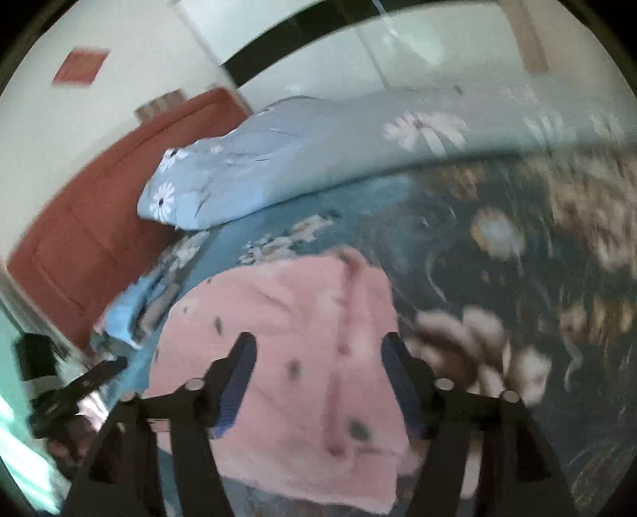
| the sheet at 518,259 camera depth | 190 millimeters |
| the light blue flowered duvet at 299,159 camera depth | 602 millimeters |
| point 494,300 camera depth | 182 millimeters |
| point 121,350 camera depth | 518 millimeters |
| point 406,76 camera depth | 1096 millimeters |
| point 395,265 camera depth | 279 millimeters |
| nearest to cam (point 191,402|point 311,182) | point 191,402 |
